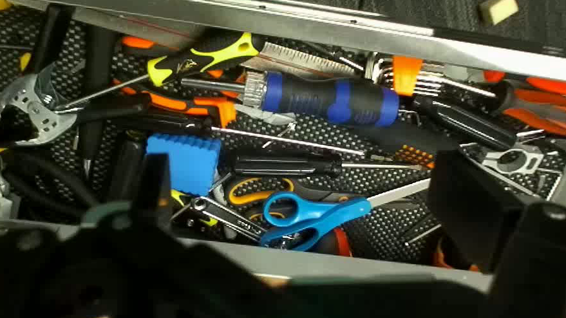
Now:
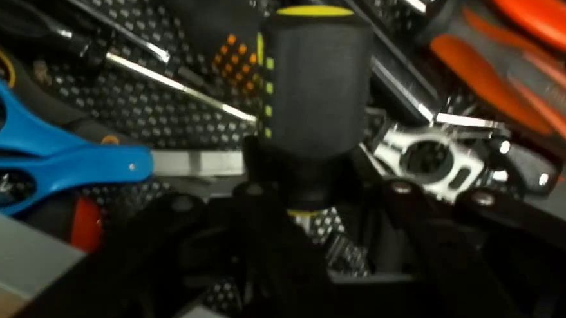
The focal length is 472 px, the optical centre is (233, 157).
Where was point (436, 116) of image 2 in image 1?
[517, 145]
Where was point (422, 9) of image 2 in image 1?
[494, 96]
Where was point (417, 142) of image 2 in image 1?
[504, 154]
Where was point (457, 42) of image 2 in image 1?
[517, 109]
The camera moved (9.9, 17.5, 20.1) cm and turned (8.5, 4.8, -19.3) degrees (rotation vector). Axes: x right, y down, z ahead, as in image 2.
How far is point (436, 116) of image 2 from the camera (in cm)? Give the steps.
In image 1: (517, 145)
Lens distortion: small
With the camera's turn undone = (517, 145) rotated by (-8.5, -4.8, 19.3) degrees = (449, 299)
Shift in y = 299 − 116 = 183 px
Pixels from centre = 299 − 157 = 142 px
Depth = (focal length × move down − pixels from centre × move ahead) ÷ shift = (472 × 17.5 − 142 × 20.1) ÷ 183 = (8260 − 2854.2) ÷ 183 = 5405.8 ÷ 183 = 29.5 cm
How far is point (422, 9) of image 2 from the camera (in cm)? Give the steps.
In image 1: (494, 96)
Lens distortion: small
With the camera's turn undone = (494, 96) rotated by (-8.5, -4.8, 19.3) degrees = (440, 246)
Shift in y = 246 − 9 = 237 px
Pixels from centre = 246 − 157 = 89 px
Depth = (focal length × move down − pixels from centre × move ahead) ÷ shift = (472 × 17.5 − 89 × 20.1) ÷ 237 = (8260 − 1788.9) ÷ 237 = 6471.1 ÷ 237 = 27.3 cm
